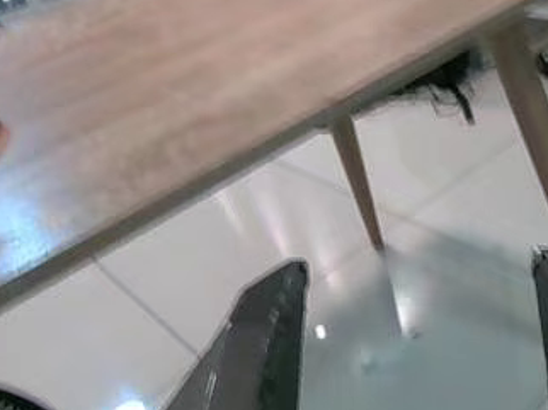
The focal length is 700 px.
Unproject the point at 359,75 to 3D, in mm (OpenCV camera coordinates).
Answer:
(61, -92, 481)

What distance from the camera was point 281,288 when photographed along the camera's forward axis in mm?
99

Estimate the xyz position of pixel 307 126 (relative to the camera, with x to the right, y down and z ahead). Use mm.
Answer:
(23, -52, 458)

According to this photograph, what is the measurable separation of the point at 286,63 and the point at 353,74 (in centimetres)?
7.6

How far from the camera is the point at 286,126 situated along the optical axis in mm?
452

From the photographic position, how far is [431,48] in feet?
1.60

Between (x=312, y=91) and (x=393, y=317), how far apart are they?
29.00 inches

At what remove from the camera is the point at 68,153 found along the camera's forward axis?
0.52 metres

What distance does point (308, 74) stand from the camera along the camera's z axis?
1.684 ft

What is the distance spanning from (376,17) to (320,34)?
1.98 inches

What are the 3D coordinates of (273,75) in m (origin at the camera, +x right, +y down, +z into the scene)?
(0.000, -0.100, 0.532)

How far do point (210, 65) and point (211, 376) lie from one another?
1.780 ft

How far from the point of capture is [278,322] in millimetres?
91

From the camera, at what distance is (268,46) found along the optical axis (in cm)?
59.9

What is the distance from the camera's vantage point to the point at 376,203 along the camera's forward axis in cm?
143.7

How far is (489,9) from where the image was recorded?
517mm
